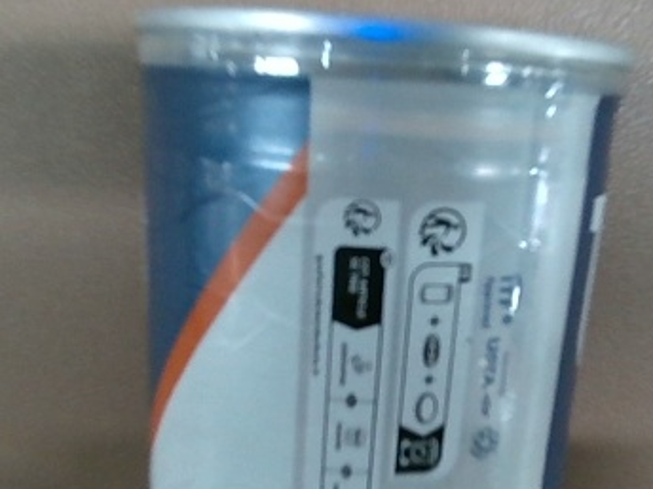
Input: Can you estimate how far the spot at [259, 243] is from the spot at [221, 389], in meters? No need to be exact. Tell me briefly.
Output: Roughly 0.02m in a straight line.
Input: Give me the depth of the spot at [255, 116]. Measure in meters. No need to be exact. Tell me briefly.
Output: Close to 0.09m.
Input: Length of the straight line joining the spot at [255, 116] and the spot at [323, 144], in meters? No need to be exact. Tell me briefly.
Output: ~0.01m
